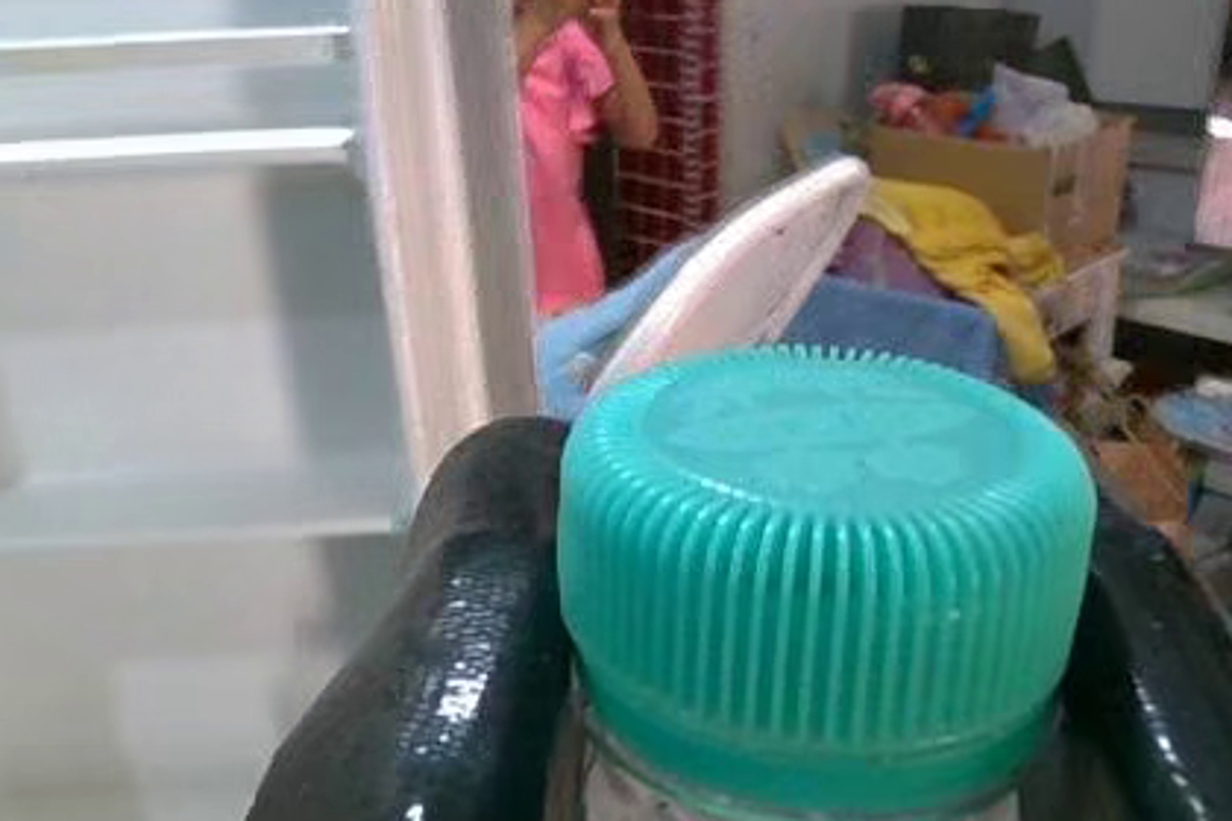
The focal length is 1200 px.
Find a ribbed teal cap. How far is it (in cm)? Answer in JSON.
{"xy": [825, 549], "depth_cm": 6.0}
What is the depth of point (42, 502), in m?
0.666
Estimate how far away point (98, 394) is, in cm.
66.7
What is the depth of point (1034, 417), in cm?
7.5
